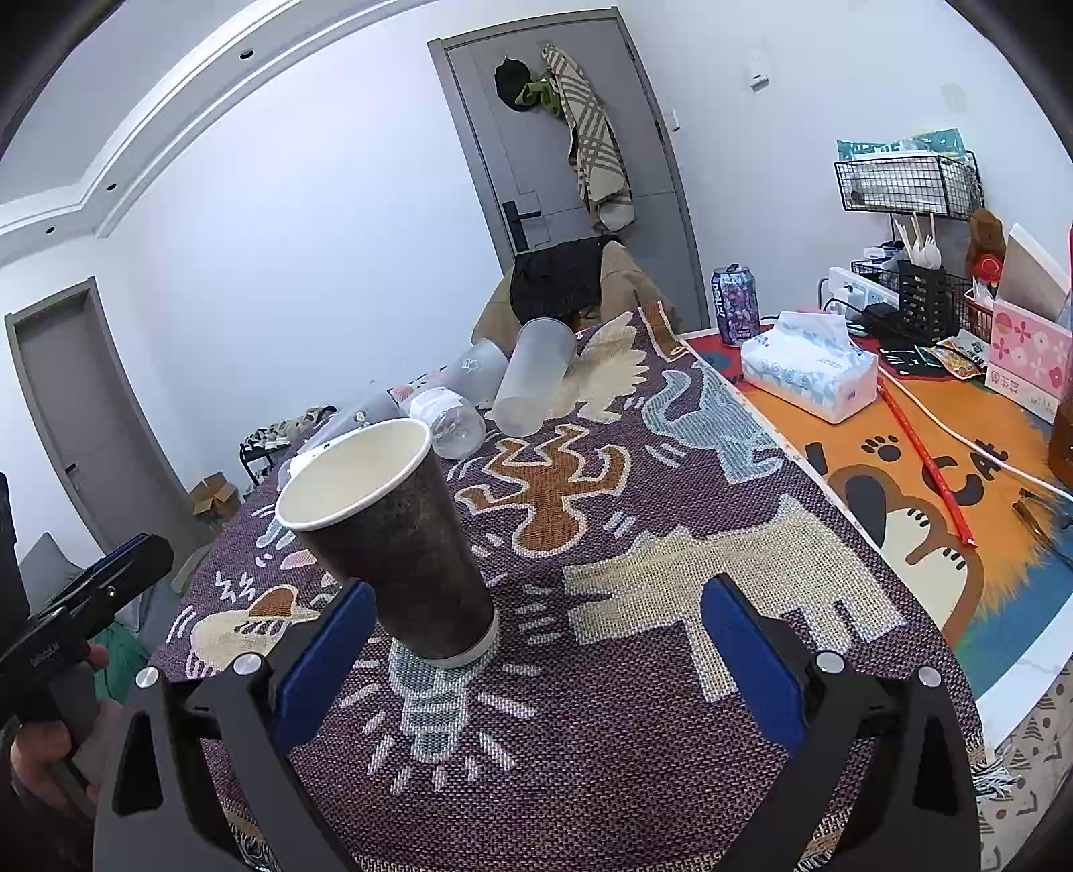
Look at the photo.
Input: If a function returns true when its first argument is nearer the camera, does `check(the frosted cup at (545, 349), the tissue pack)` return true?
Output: No
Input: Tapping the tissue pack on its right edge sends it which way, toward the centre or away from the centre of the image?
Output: Toward the centre
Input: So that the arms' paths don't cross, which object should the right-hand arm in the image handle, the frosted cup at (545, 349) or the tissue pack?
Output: The tissue pack
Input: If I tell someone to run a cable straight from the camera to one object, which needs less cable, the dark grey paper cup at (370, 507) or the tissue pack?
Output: The dark grey paper cup
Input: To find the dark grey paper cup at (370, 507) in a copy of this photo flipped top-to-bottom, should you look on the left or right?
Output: Left
